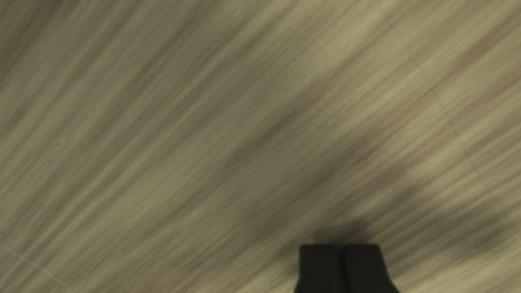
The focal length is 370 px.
Horizontal and vertical move so the jaws point at the spot at (x=47, y=237)?
Answer: 3.2 in left and 0.2 in up, roughly.
does the spot at (x=76, y=99) fall within 2 in of gripper tips
Answer: no
depth of the spot at (x=47, y=237)
Answer: Estimated at 4.2 in.
